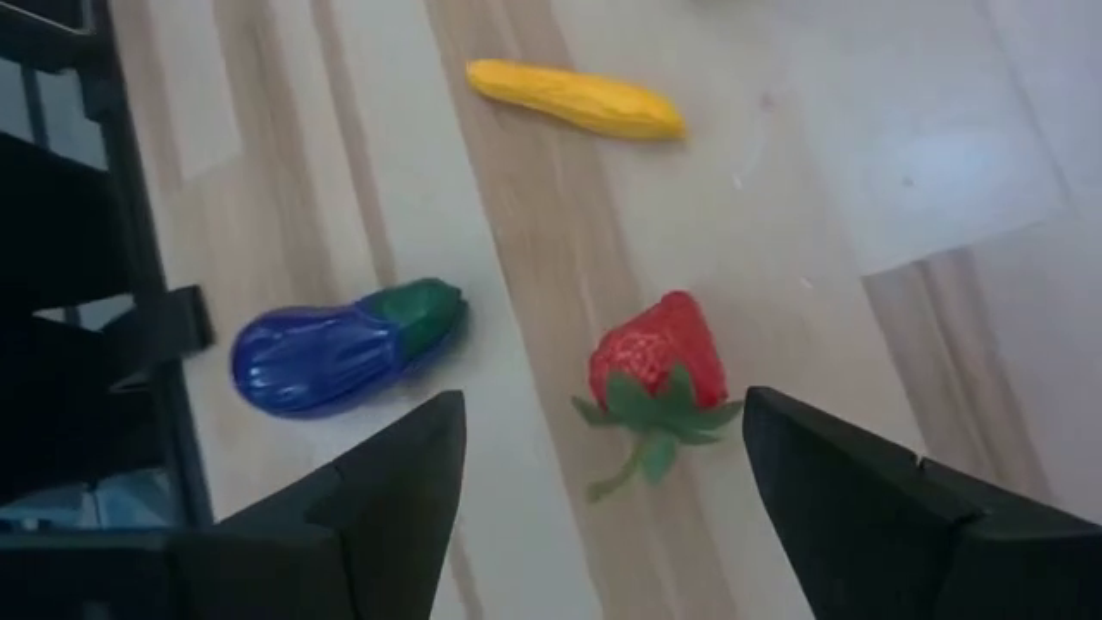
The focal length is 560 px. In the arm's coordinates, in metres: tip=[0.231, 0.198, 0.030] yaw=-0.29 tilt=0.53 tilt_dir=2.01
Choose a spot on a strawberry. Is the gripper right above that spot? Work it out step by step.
Strawberry: at (656, 367)
Spot straight below the gripper: (626, 400)
Offset right in the image ≈ 0.006 m
Offset up in the image ≈ 0.007 m
Image right, in the arm's axes = (cos(yaw), sin(yaw)) = (cos(-0.29), sin(-0.29)) = (0.958, -0.286)
Image up, in the arm's axes = (-sin(yaw), cos(yaw)) = (0.286, 0.958)
Move = offset right · image right + offset up · image up = 0.006 · (0.958, -0.286) + 0.007 · (0.286, 0.958) = (0.008, 0.005) m
Goal = tip + move = (0.231, 0.198) + (0.008, 0.005) = (0.239, 0.203) m
Distance to move = √(0.008² + 0.005²) = 0.009 m
Lined up (within 0.02 m)? 0.009 < 0.02, so yes
